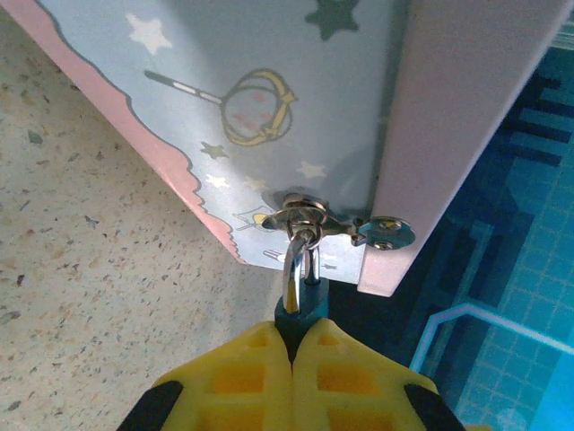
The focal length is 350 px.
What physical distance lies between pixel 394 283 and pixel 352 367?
6.7cm

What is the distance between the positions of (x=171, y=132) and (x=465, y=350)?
705mm

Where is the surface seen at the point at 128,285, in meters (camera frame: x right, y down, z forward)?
(-0.067, 0.030, 0.147)

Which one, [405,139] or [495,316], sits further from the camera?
[495,316]

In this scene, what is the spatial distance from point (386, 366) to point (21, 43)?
0.355ft

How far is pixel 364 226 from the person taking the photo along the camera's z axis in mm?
86

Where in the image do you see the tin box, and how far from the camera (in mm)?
(269,90), 53 mm

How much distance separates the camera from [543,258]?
59.7cm

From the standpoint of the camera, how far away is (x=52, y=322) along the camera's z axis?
0.118m

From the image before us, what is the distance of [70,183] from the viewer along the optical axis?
0.105 m

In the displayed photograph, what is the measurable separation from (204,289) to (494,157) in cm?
61.7

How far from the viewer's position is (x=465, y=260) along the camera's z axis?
63.5cm

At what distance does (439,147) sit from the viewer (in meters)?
0.054

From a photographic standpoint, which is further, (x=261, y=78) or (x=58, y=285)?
(x=58, y=285)

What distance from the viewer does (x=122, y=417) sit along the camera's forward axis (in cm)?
17.9

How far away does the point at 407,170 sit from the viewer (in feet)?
0.200

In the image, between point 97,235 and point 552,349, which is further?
point 552,349

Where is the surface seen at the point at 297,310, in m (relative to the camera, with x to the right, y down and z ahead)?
(0.003, 0.023, 0.085)
